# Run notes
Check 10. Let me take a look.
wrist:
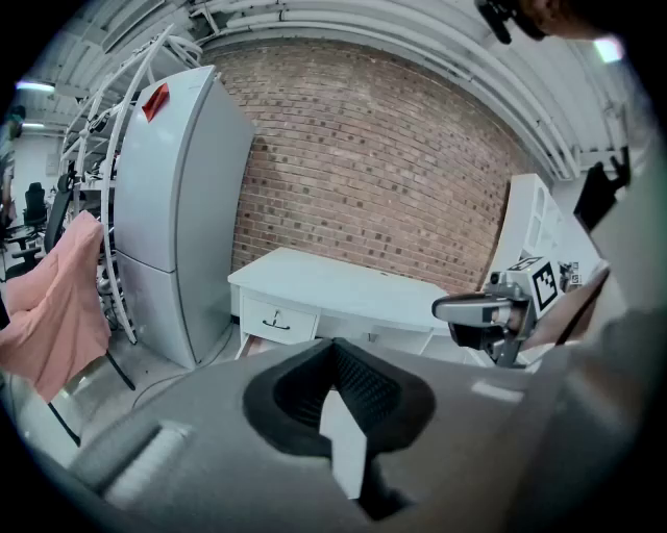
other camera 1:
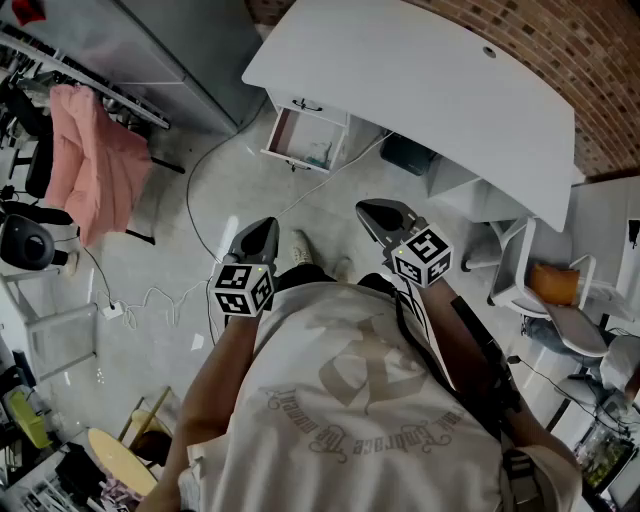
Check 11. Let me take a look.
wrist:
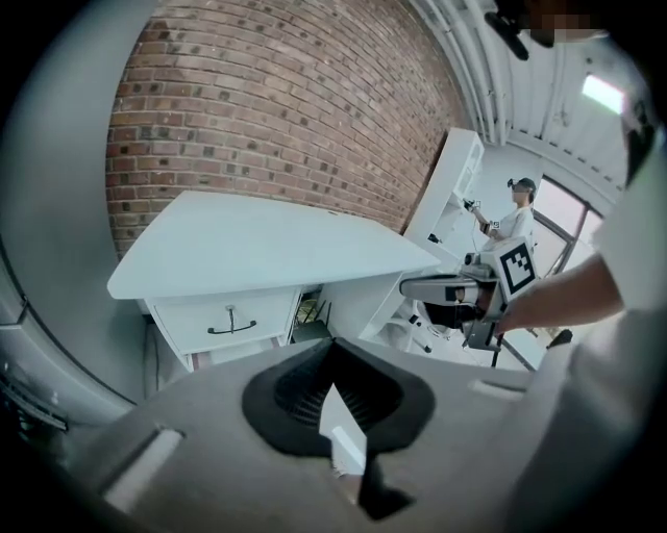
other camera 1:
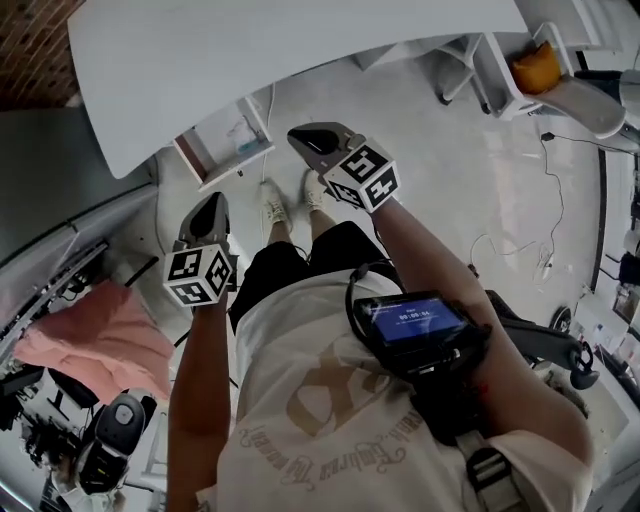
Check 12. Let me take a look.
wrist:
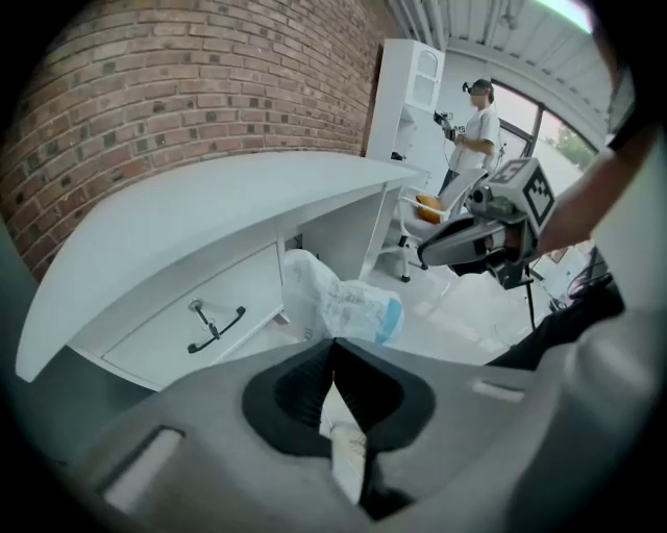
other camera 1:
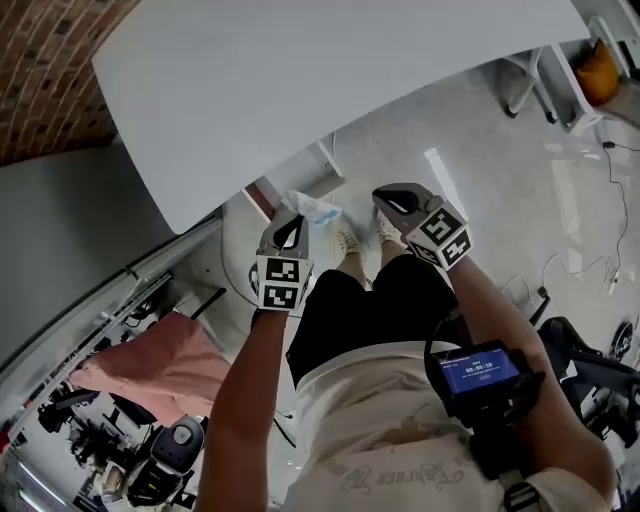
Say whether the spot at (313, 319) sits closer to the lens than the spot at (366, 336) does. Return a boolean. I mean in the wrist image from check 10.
true
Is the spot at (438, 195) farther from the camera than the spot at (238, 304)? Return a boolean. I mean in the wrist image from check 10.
false
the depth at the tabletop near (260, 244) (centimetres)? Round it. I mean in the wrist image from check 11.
roughly 34 cm
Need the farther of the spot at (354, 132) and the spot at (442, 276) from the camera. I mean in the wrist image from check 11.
the spot at (354, 132)
